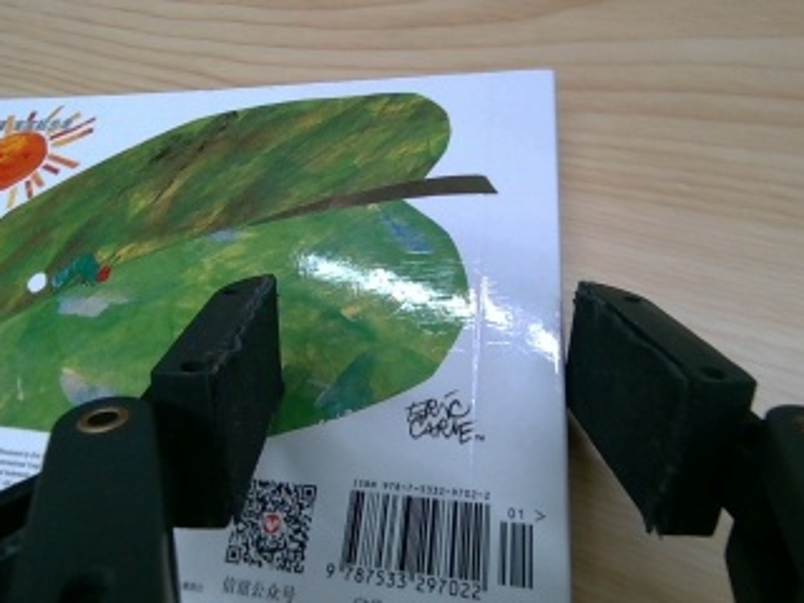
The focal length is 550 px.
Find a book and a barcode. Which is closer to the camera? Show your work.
Book: pixel (89, 207), depth ≈ 15.5 cm
Barcode: pixel (413, 533), depth ≈ 8.5 cm
Compare the depths: 8.5 < 15.5
Answer: barcode
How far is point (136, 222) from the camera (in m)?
0.143
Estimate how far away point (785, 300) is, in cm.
11.5
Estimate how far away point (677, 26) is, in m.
0.158
